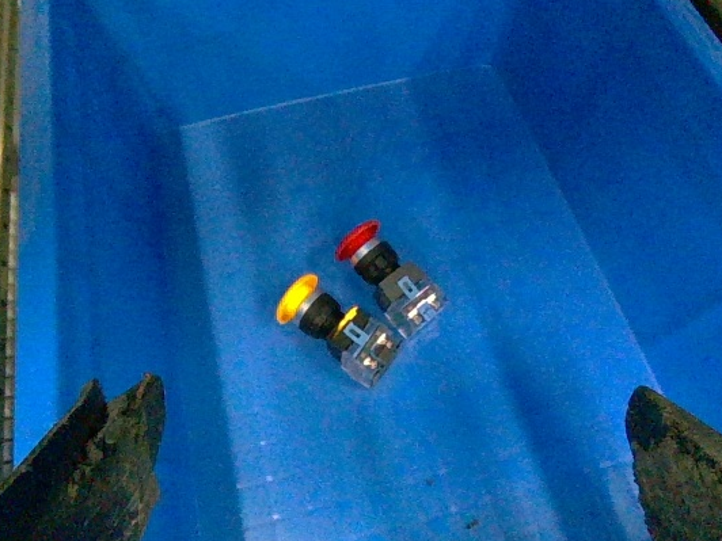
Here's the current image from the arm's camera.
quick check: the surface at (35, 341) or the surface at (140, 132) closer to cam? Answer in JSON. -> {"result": "surface at (35, 341)"}
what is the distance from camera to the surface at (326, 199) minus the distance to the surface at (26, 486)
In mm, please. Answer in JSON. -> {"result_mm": 355}
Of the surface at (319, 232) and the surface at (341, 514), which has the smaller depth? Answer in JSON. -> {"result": "surface at (341, 514)"}
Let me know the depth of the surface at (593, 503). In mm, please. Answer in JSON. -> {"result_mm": 319}
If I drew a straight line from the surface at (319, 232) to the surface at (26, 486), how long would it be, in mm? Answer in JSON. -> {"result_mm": 346}
